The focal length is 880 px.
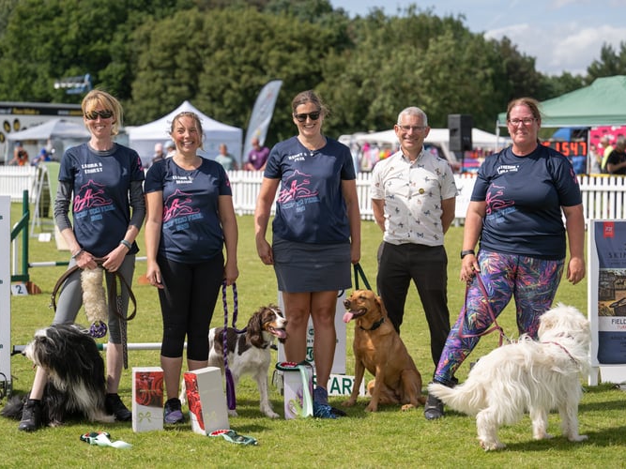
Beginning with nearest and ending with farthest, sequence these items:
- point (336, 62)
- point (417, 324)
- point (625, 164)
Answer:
point (417, 324)
point (625, 164)
point (336, 62)

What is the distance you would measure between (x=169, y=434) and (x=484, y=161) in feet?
7.80

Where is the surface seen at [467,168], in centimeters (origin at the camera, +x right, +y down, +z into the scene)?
(488, -209, 2784)

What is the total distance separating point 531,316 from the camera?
501 centimetres

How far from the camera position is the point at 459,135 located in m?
20.4

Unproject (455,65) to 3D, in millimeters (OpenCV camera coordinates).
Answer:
(7657, -9096, 47361)

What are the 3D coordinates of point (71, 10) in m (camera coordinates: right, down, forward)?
(-15.92, -14.78, 57.79)

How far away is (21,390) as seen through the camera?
5.93 m

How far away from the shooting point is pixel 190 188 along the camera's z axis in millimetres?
4992

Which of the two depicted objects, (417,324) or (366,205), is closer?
(417,324)

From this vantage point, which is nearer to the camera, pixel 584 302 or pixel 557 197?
pixel 557 197

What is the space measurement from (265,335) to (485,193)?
5.18 feet

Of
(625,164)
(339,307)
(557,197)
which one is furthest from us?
(625,164)

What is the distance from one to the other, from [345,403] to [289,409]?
0.54 m

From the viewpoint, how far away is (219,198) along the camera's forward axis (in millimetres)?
5101

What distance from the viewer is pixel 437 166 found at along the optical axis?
554cm

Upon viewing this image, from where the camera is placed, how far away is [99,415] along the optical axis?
5154 millimetres

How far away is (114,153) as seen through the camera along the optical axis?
5.06 m

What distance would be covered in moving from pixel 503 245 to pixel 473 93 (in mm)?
44687

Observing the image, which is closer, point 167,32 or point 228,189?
point 228,189

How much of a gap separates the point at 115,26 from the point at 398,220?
56184 millimetres

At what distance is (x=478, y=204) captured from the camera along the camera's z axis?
5.08 m

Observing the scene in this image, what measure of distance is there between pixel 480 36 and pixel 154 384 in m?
57.5
